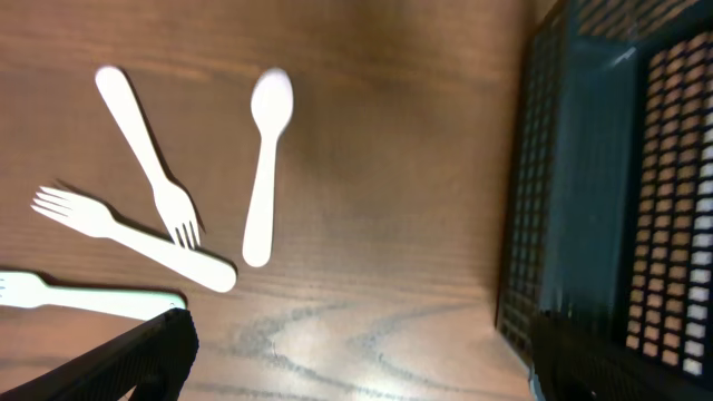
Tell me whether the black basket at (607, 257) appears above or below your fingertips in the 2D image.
above
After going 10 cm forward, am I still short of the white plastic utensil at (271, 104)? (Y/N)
Y
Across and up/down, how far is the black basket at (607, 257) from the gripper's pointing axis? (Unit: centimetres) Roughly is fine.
21 right / 11 down
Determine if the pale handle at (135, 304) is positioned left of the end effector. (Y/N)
Y
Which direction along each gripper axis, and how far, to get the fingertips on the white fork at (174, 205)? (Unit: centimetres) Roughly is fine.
15 left / 6 down / 19 forward
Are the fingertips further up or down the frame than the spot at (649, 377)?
up
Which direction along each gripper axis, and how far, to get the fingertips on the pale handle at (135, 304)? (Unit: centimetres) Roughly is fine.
18 left / 13 down / 15 forward
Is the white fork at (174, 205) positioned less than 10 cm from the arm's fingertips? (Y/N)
N
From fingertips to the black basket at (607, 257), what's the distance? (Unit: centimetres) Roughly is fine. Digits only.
30
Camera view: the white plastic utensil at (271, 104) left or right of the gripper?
left
